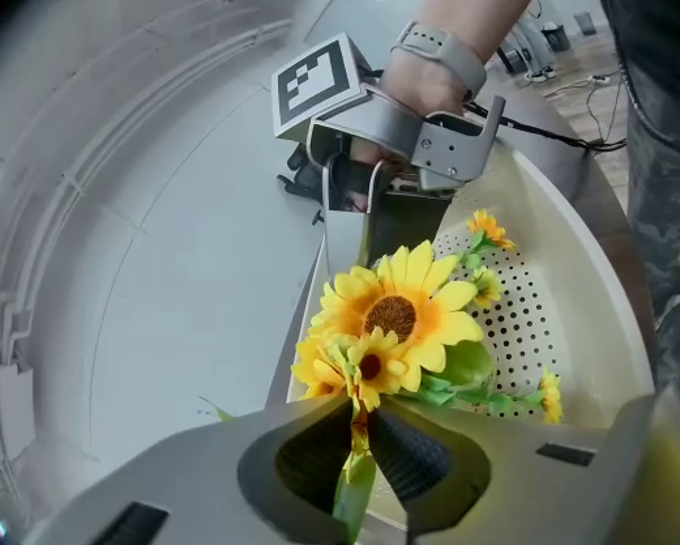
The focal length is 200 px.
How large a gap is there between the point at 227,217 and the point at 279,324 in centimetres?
119.1

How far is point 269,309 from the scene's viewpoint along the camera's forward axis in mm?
1935

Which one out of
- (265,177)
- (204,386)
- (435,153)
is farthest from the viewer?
(265,177)

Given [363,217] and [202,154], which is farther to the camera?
[202,154]

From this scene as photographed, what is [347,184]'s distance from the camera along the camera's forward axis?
13.2 centimetres

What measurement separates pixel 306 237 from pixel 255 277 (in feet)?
2.30

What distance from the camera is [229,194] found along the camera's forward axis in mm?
1855

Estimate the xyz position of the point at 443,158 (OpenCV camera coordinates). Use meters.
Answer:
(0.059, -0.070, 0.101)

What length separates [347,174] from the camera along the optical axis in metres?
0.13

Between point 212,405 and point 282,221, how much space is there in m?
2.01

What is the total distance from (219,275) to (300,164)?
1.30 meters

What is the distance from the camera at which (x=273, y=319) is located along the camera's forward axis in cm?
194.0

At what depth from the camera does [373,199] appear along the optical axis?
0.13m

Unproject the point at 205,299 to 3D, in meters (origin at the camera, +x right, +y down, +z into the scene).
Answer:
(-1.253, 0.231, 1.669)

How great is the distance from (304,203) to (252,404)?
7.368 feet

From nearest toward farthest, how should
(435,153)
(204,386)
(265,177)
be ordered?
(435,153), (204,386), (265,177)

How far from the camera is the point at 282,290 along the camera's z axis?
2.02 meters

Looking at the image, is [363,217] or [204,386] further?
[204,386]

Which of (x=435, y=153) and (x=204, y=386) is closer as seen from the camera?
(x=435, y=153)

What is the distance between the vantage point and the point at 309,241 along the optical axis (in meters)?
2.22

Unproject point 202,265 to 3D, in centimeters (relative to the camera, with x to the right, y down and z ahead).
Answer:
(-128.2, -8.0, 169.1)

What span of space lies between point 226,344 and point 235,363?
0.21 metres

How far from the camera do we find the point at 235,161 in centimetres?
190.4
